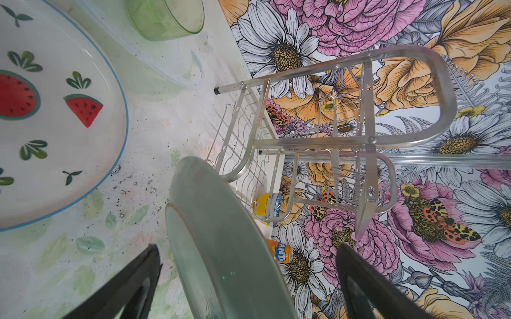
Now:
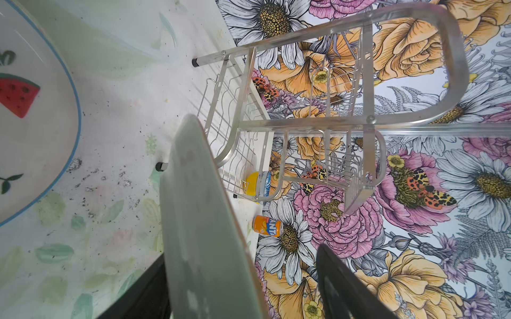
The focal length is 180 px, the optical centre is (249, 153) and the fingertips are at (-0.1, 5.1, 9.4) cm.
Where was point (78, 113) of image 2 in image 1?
[126, 127]
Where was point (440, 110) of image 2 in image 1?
[434, 132]
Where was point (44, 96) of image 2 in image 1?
[104, 112]
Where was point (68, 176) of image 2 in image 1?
[109, 179]
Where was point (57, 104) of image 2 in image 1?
[113, 119]
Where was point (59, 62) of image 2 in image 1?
[118, 87]
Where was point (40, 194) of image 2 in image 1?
[89, 191]
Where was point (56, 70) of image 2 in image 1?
[116, 93]
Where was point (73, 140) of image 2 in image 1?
[120, 148]
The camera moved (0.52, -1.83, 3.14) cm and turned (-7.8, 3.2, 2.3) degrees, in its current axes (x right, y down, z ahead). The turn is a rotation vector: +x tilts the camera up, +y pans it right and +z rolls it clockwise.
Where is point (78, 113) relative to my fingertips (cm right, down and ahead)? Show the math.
Match in image 1: (126, 127)
Lens distortion: small
With the camera's turn undone = (126, 127) rotated by (7.8, -3.2, -2.3) degrees = (105, 105)
Parallax in x = 105 - 78 = 27 px
Pixels from centre = 105 - 249 = -144 px
Depth = (focal length × move right - pixels from centre × move ahead) / parallax = (180 × 0.52 - (-144) × 3.14) / 27 = (93.6 - (-452.16)) / 27 = 545.76 / 27 = 20.2 cm
Right of the camera ≈ -19.2 cm
Down from the camera ≈ -4.2 cm
Offset = (right, down, depth) - fingertips = (-19.2, -4.2, 20.2) - (-0.1, 5.1, 9.4) = (-19.1, -9.3, 10.8) cm
Between the fingers? no
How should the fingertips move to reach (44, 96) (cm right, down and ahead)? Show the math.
Match in image 1: (104, 112)
Lens distortion: small
With the camera's turn undone = (104, 112) rotated by (7.8, -3.2, -2.3) degrees = (78, 89)
Parallax in x = 78 - 44 = 34 px
Pixels from centre = 78 - 249 = -171 px
Depth = (focal length × move right - pixels from centre × move ahead) / parallax = (180 × 0.52 - (-171) × 3.14) / 34 = (93.6 - (-536.94)) / 34 = 630.54 / 34 = 18.5 cm
Right of the camera ≈ -21.2 cm
Down from the camera ≈ -5.5 cm
Offset = (right, down, depth) - fingertips = (-21.2, -5.5, 18.5) - (-0.1, 5.1, 9.4) = (-21.1, -10.6, 9.1) cm
Between the fingers? no
